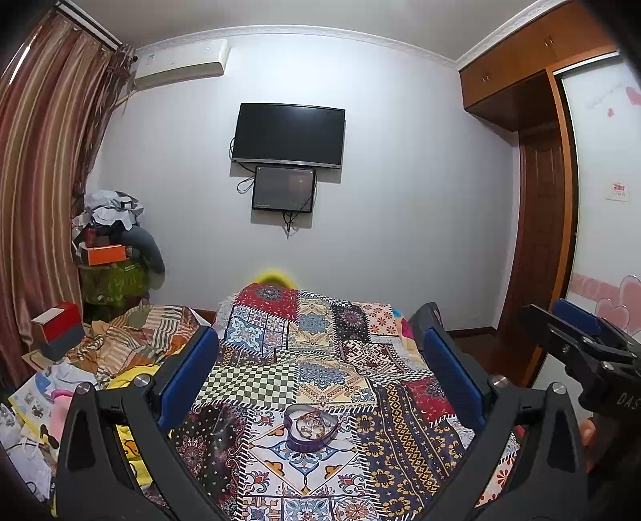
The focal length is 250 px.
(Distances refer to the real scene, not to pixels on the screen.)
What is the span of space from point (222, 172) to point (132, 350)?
128.0 cm

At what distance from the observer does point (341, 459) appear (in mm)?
316

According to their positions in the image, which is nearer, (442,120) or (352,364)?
(352,364)

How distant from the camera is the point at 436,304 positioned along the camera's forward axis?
1.879 metres

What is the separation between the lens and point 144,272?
148.0 centimetres

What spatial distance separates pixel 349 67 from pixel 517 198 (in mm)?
1893

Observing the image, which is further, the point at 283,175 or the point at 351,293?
the point at 351,293

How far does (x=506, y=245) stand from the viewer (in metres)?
1.848

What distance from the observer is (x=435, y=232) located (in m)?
1.757

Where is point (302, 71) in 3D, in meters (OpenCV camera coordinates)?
(-0.145, -1.393, 1.452)

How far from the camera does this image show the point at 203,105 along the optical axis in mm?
1429

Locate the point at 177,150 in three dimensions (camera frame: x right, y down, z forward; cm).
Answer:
(-106.6, -79.5, 147.0)

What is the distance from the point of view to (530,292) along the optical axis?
1.528 meters

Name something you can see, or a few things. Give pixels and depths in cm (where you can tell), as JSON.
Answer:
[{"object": "small screen", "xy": [283, 189], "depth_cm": 153.5}, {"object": "air conditioner", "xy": [182, 64]}, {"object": "dark TV", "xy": [289, 135], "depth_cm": 147.7}, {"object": "patchwork quilt", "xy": [321, 361]}]

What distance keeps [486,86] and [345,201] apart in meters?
1.524

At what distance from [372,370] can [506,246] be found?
2012 millimetres

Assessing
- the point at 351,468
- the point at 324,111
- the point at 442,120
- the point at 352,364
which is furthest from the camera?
the point at 442,120

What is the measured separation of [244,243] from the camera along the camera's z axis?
1651 millimetres
